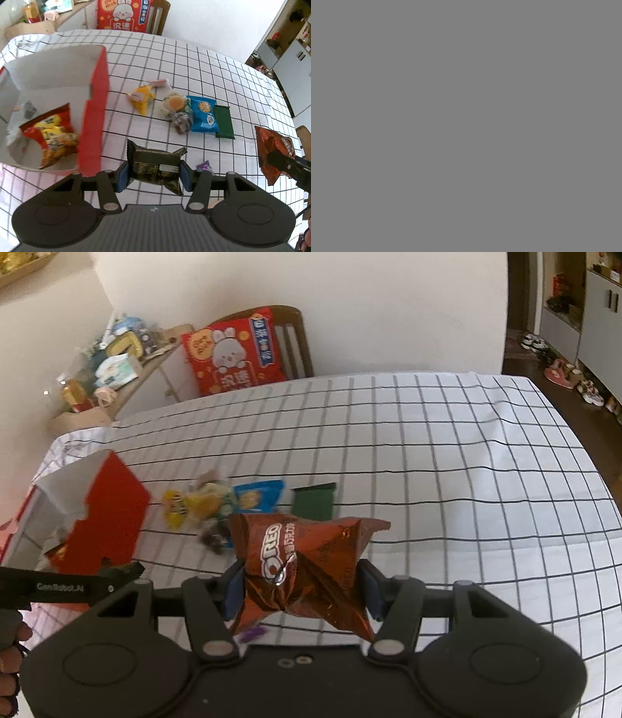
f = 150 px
Question: Pixel (156, 234): more than 100 millimetres from the lens or not? (yes/no)
Answer: no

Question: The dark wrapped sweet at (182, 124): more than 100 millimetres from the lens or not? (yes/no)
Answer: yes

Question: The green bar at (224, 122): more than 510 millimetres from the lens or not? (yes/no)
Answer: no

Question: The black snack packet at (155, 165): more than 330 millimetres from the lens or not? (yes/no)
Answer: no

Question: The yellow packet at (142, 99): more than 110 millimetres from the lens or not? (yes/no)
Answer: yes

Question: Pixel (140, 150): more than 80 millimetres from the lens or not? (yes/no)
Answer: yes

Question: Which is more close to camera, the red box at (95, 124) or the bun packet at (175, 105)?
Answer: the red box

Question: What's the camera depth reading for pixel (138, 107)? Roughly is fine. Don't use digits.
Answer: two hundred seventy-eight millimetres

